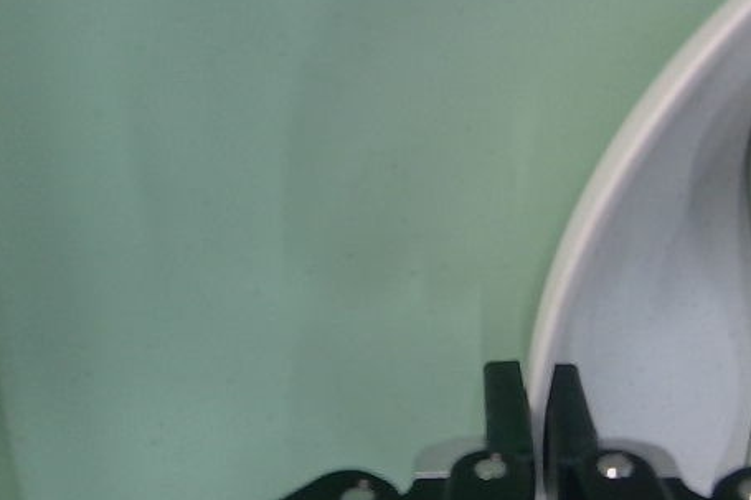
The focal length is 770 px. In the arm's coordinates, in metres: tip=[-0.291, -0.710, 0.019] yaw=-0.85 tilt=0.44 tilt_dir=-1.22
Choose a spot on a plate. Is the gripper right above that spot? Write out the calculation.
Plate: at (652, 289)
Where the gripper would land: (533, 412)
Error right in the picture ≈ 0.037 m
Error up in the picture ≈ 0.016 m
Picture right, in the arm's axes = (cos(yaw), sin(yaw)) = (cos(-0.85), sin(-0.85)) = (0.660, -0.751)
Picture up, in the arm's axes = (-sin(yaw), cos(yaw)) = (0.751, 0.660)
Move = error right × picture right + error up × picture up = 0.037 × (0.660, -0.751) + 0.016 × (0.751, 0.660) = (0.036, -0.017) m
Goal = tip + move = (-0.291, -0.710) + (0.036, -0.017) = (-0.255, -0.727) m
Distance to move = √(0.036² + (-0.017)²) = 0.040 m
Lined up (within 0.02 m)? 0.040 ≥ 0.02, so no
